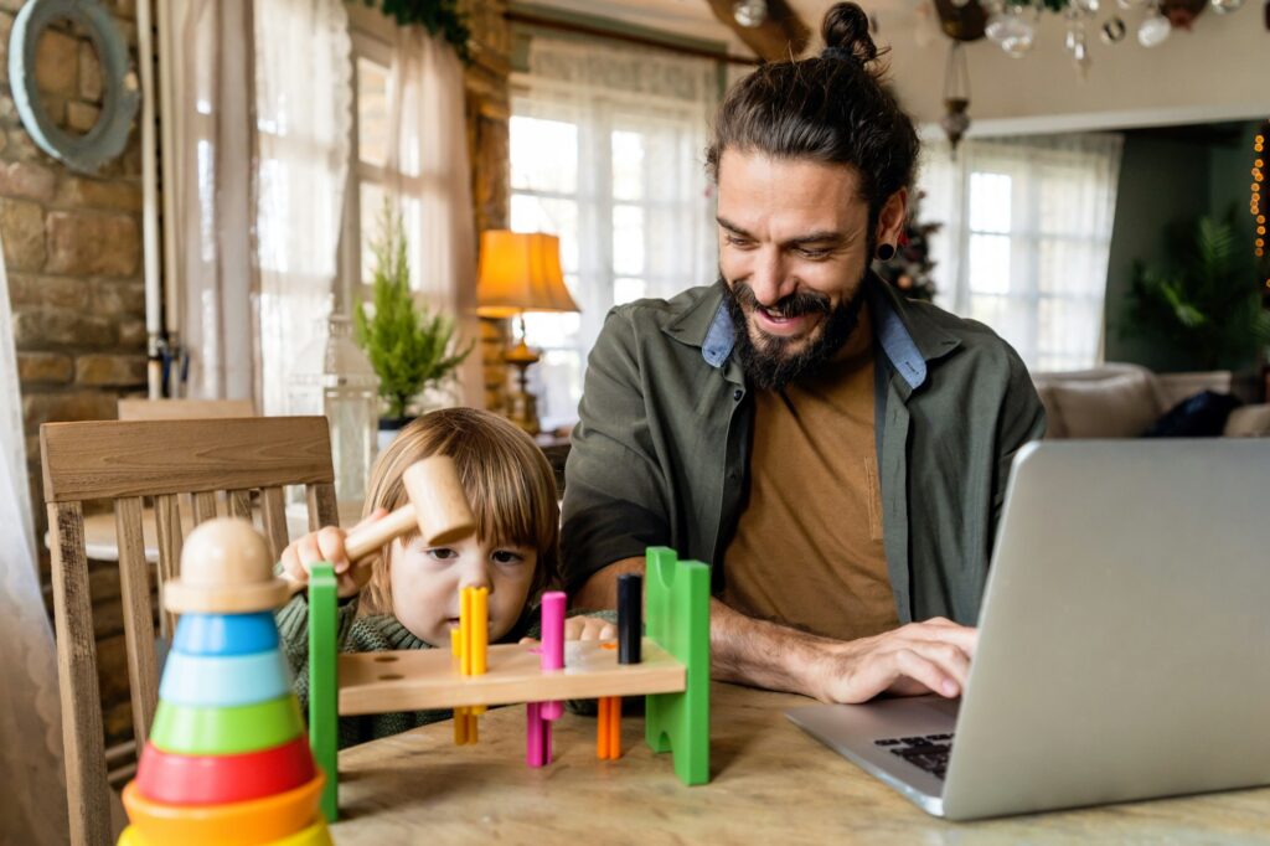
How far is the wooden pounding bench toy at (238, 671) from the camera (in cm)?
64.5
